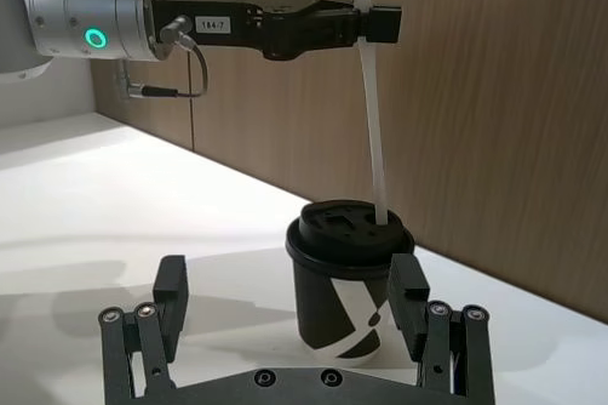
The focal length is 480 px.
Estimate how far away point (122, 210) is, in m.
0.601
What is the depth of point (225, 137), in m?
0.719
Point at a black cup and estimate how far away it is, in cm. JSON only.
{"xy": [340, 250], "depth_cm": 31.2}
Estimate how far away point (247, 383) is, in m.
0.116
